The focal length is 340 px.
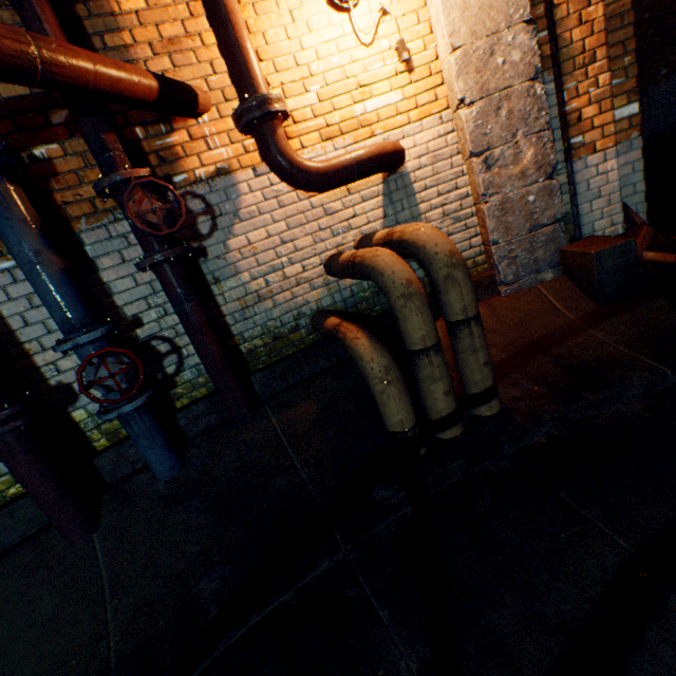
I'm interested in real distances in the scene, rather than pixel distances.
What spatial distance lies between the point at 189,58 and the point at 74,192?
1255 mm

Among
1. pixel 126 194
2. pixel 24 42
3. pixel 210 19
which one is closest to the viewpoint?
pixel 24 42

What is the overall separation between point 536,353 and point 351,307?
5.15 feet

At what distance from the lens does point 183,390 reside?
108 inches

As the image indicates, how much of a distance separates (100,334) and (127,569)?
142 cm

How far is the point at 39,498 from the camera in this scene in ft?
6.64

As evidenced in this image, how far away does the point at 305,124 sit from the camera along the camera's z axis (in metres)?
2.72

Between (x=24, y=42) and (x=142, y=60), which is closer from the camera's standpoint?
(x=24, y=42)

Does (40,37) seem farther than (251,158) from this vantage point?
No

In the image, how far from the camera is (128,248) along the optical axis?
2.46 metres

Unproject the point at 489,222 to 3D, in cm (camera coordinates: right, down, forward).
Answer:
(134, -102, 298)

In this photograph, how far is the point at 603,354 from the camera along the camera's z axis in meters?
2.41

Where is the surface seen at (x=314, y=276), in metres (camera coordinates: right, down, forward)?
(-0.21, -0.55, 3.00)

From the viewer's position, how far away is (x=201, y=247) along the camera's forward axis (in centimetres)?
266

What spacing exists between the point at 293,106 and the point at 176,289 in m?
1.72

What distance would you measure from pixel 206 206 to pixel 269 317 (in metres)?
1.00

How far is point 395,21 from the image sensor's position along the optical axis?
8.73ft

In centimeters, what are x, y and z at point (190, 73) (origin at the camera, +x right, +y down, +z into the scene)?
(-106, -191, 244)

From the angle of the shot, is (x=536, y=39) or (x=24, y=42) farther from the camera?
(x=536, y=39)

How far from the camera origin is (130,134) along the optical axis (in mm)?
2377

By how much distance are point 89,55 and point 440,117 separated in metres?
2.48

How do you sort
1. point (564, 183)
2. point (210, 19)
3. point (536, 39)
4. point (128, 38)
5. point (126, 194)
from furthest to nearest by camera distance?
point (564, 183)
point (536, 39)
point (128, 38)
point (210, 19)
point (126, 194)

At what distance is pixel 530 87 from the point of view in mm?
2678
